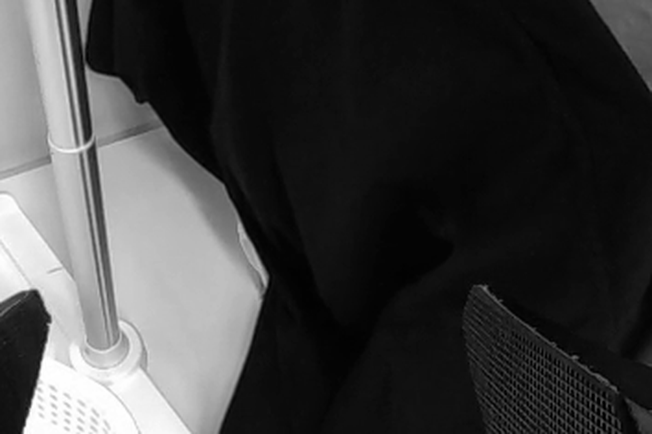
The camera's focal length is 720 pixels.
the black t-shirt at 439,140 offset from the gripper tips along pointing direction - 13.9 centimetres.
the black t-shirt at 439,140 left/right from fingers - Right: 7.9 centimetres.
